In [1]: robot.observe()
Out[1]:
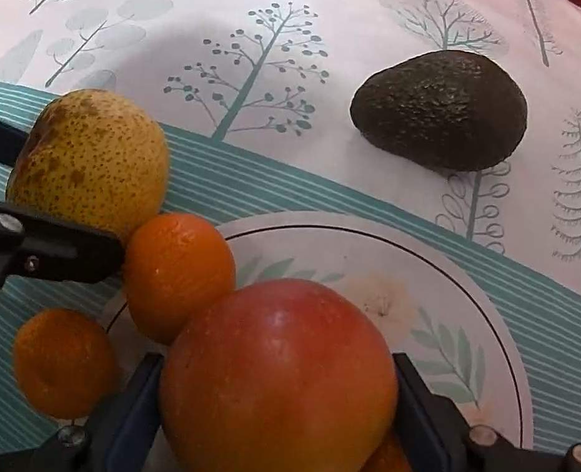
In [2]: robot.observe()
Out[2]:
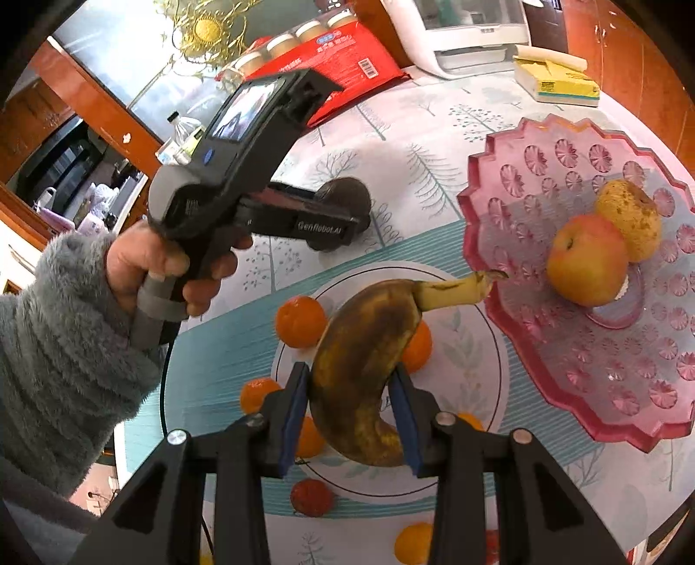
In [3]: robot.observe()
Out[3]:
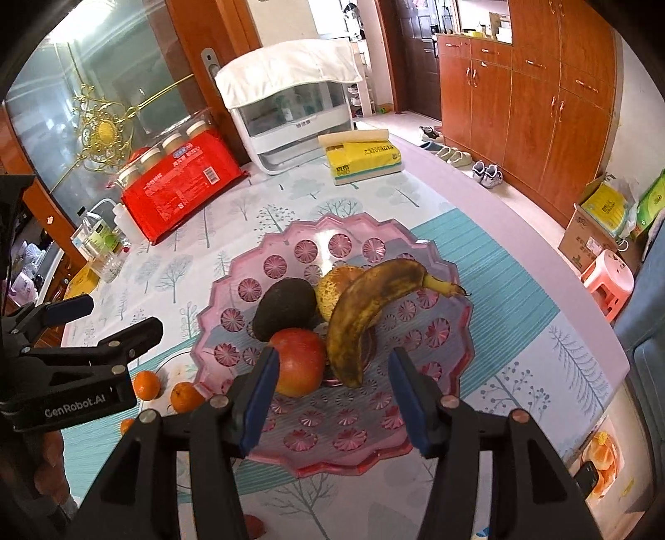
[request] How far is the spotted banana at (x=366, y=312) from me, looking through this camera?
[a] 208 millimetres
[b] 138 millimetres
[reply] [a]
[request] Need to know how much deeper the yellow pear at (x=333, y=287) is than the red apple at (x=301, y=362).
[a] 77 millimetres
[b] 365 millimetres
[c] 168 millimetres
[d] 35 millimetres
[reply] [d]
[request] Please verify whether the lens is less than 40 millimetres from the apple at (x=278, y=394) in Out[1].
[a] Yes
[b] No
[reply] [b]
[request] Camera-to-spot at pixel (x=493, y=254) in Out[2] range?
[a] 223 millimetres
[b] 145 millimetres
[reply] [b]
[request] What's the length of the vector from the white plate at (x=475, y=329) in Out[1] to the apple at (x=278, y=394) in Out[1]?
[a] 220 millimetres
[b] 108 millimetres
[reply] [b]
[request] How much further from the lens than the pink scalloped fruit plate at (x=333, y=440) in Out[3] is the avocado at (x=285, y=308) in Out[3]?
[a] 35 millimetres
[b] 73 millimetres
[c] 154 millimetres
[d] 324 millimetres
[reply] [b]
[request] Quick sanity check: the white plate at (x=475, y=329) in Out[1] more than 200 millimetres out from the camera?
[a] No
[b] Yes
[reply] [a]
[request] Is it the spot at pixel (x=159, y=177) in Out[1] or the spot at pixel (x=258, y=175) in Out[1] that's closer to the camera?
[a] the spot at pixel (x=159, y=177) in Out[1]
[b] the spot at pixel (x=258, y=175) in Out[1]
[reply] [a]
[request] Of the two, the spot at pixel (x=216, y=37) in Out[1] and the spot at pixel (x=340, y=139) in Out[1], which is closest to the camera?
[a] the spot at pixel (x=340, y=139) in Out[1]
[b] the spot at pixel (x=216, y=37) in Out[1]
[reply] [a]
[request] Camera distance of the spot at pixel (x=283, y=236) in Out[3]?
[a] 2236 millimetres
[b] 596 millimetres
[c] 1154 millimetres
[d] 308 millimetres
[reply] [d]
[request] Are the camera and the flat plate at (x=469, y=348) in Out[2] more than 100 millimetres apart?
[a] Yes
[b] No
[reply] [a]
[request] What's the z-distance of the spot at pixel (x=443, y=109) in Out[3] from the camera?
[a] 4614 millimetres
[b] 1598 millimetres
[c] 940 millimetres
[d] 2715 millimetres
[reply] [b]
